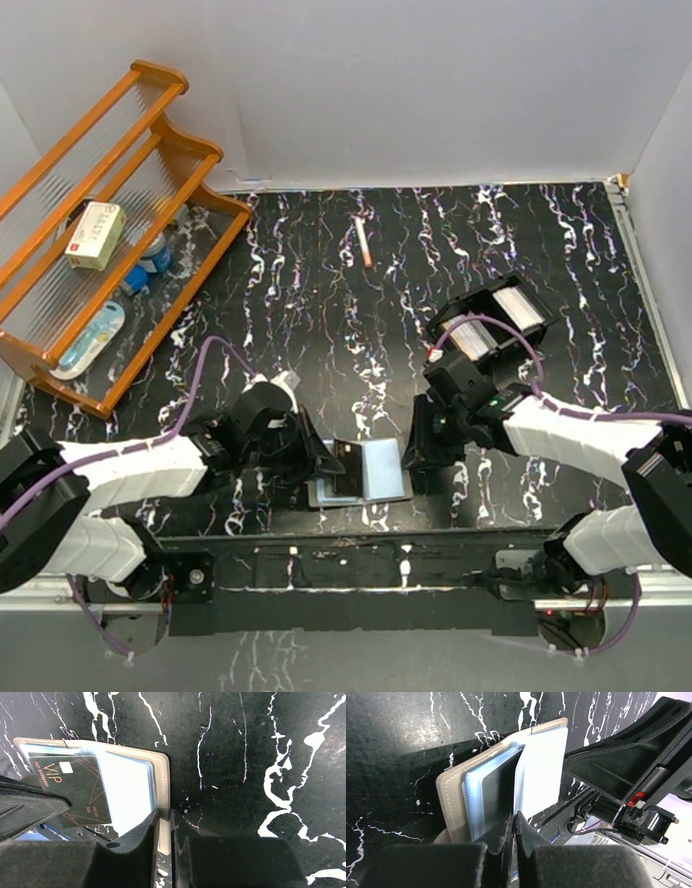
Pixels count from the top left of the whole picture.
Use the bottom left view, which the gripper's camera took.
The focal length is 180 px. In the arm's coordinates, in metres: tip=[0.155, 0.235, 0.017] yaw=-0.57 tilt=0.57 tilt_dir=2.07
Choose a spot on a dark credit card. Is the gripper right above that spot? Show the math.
Dark credit card: pixel (75, 788)
Spot straight below the gripper: (163, 813)
Error right in the picture ≈ -0.088 m
Error up in the picture ≈ 0.007 m
Picture right, in the arm's axes = (cos(yaw), sin(yaw)) = (cos(-0.57), sin(-0.57)) = (0.842, -0.540)
Picture up, in the arm's axes = (-sin(yaw), cos(yaw)) = (0.540, 0.842)
Move = error right × picture right + error up × picture up = -0.088 × (0.842, -0.540) + 0.007 × (0.540, 0.842) = (-0.070, 0.053) m
Goal = tip + move = (0.155, 0.235) + (-0.070, 0.053) = (0.085, 0.288) m
Length of the move = √((-0.070)² + 0.053²) = 0.088 m
Lined up (within 0.02 m)? 0.088 ≥ 0.02, so no
